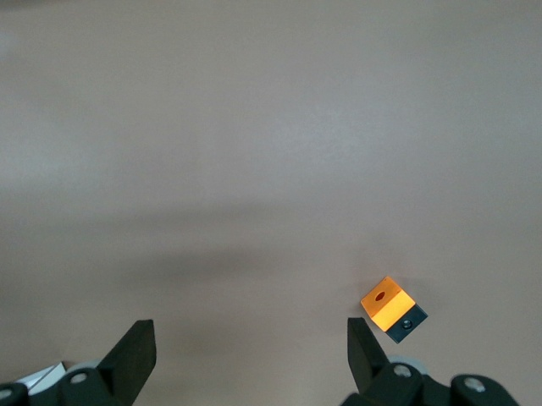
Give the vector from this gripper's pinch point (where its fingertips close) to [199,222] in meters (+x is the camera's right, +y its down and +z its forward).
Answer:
(-0.124, -0.026, 0.439)

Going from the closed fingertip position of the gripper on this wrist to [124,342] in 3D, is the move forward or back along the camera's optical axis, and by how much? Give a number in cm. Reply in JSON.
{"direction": "back", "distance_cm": 2.3}

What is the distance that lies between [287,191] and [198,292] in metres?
0.253

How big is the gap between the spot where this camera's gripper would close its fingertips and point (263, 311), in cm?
47.8

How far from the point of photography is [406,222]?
59.6 centimetres

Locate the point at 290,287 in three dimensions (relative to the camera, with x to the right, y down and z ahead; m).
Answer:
(0.032, 0.155, 0.614)

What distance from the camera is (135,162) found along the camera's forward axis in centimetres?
59.1

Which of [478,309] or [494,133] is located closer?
[494,133]

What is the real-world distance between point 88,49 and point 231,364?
0.634m

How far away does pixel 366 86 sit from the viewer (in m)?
0.570

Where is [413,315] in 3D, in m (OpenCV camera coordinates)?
(0.233, 0.184, 0.539)

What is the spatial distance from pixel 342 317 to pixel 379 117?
375 millimetres

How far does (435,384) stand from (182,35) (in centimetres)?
61.4

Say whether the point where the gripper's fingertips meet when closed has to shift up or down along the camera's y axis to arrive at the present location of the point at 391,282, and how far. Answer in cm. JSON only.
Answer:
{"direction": "down", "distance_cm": 7.8}

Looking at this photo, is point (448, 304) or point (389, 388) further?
point (448, 304)

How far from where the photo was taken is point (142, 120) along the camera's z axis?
0.582 metres

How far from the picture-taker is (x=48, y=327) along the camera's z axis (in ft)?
2.060

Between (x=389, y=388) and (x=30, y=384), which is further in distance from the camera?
(x=30, y=384)

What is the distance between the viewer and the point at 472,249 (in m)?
0.600

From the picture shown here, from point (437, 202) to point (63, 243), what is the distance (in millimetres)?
694

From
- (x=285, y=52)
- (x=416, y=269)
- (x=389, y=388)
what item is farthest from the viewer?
(x=416, y=269)

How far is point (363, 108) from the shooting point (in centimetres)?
57.4

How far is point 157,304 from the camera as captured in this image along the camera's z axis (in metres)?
0.620

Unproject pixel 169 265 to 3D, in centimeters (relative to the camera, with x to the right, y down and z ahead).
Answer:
(-19.3, 11.4, 61.2)

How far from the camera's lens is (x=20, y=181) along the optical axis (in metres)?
0.597

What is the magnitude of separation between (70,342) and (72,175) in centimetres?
32.4

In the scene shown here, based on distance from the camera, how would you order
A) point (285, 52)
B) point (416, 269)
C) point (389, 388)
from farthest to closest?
point (416, 269)
point (285, 52)
point (389, 388)
